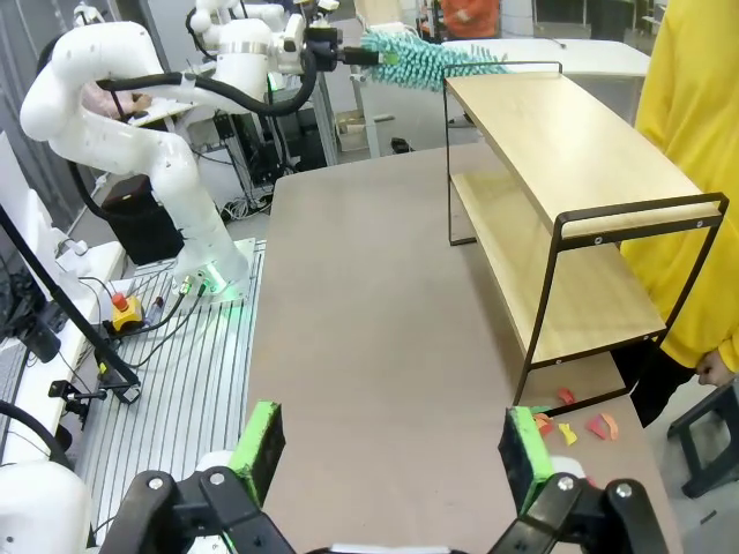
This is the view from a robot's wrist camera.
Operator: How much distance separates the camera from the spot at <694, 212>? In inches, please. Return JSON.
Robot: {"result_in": 10.3}
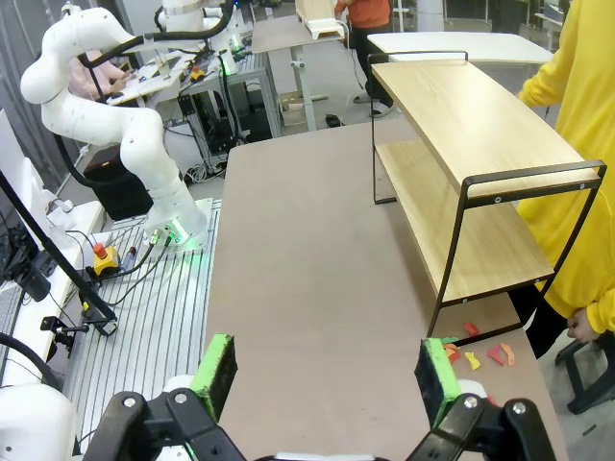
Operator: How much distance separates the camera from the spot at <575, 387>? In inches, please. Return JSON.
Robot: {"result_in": 34.5}
